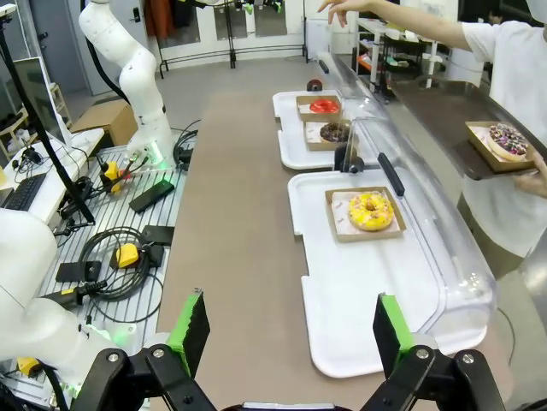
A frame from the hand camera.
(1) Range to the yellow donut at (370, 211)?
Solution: Roughly 631 mm
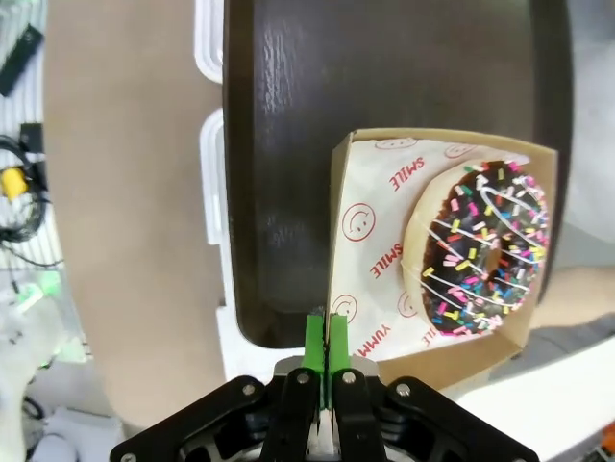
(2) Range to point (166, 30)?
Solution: Roughly 378 mm
